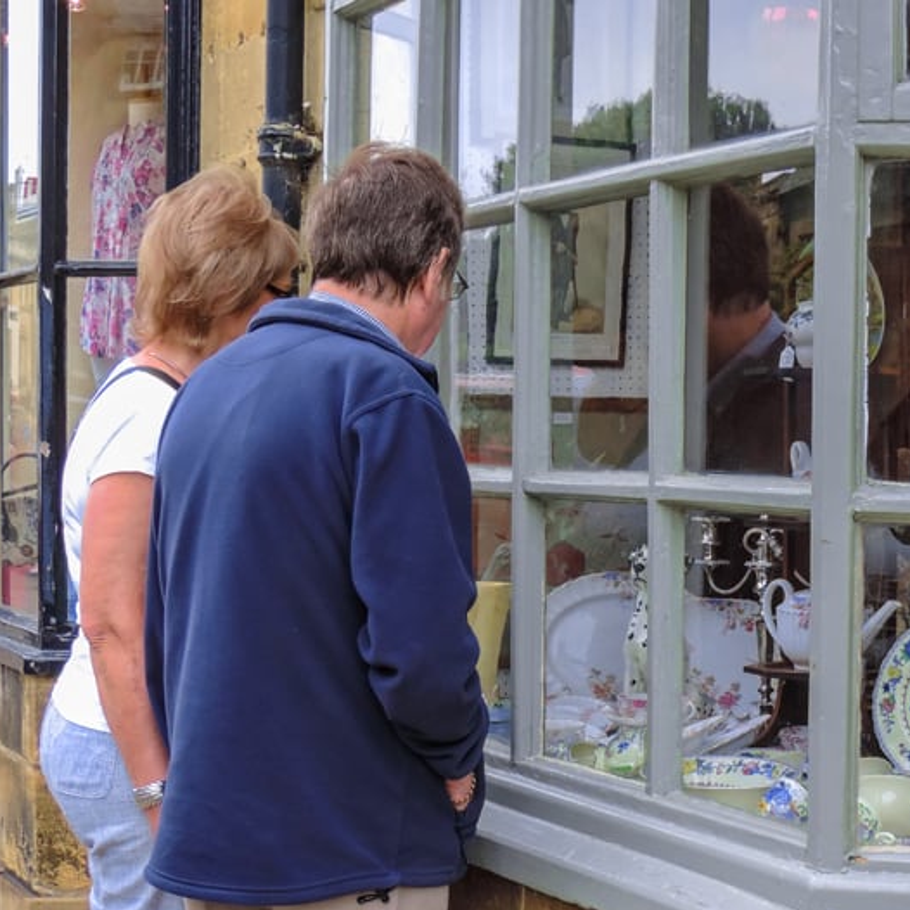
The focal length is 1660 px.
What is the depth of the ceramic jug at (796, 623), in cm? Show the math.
Edges: (763, 590), (895, 614)
Actual span ≈ 20.4 cm
Span in pixels = √((895 − 763)² + (614 − 590)²) = 134 px
Depth = focal length × actual span / span in pixels = 1660 × 20.4 / 134 = 252.7 cm
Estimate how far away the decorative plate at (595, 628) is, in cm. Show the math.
Edges: (593, 573), (593, 698)
Actual span ≈ 21.8 cm
Span in pixels = 698 − 573 = 125 px
Depth = focal length × actual span / span in pixels = 1660 × 21.8 / 125 = 289.5 cm
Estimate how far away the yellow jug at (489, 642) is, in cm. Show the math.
Edges: (505, 581), (488, 706)
Actual span ≈ 23.2 cm
Span in pixels = √((505 − 488)² + (706 − 581)²) = 126 px
Depth = focal length × actual span / span in pixels = 1660 × 23.2 / 126 = 305.7 cm
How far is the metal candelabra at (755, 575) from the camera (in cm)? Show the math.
Edges: (768, 521), (758, 711)
Actual span ≈ 29.4 cm
Span in pixels = √((768 − 758)² + (711 − 521)²) = 190 px
Depth = focal length × actual span / span in pixels = 1660 × 29.4 / 190 = 256.9 cm
